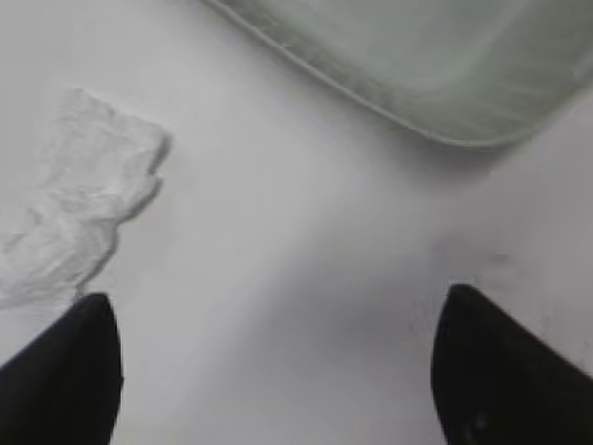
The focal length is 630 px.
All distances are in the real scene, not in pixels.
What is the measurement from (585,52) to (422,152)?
7.8 centimetres

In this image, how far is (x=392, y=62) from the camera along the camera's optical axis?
27.3 centimetres

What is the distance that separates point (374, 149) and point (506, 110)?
58 mm

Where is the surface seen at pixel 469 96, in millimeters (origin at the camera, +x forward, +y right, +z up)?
(275, 74, 54)

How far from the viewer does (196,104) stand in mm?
283

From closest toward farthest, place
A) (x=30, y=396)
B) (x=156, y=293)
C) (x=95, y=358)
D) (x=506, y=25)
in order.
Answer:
1. (x=30, y=396)
2. (x=95, y=358)
3. (x=506, y=25)
4. (x=156, y=293)

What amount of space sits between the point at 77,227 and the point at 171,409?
10.0 cm

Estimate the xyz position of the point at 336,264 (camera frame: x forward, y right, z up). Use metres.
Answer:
(0.292, 0.018, -0.019)

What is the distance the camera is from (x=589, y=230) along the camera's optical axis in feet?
0.93

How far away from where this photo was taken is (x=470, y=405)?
0.10 metres

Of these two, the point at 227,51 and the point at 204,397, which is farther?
the point at 204,397

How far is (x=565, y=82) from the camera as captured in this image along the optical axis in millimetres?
273

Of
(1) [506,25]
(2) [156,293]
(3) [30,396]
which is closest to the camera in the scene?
(3) [30,396]

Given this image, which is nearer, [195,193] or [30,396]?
[30,396]

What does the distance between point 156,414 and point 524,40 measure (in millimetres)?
239

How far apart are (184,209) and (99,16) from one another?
93 millimetres

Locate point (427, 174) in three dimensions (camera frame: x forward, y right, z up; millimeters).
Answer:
(283, 58, 21)

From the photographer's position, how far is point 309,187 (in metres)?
0.29

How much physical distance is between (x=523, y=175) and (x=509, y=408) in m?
0.21

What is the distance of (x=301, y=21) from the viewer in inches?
10.68

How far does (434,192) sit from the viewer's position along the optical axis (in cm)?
28.5

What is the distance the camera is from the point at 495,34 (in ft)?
0.89
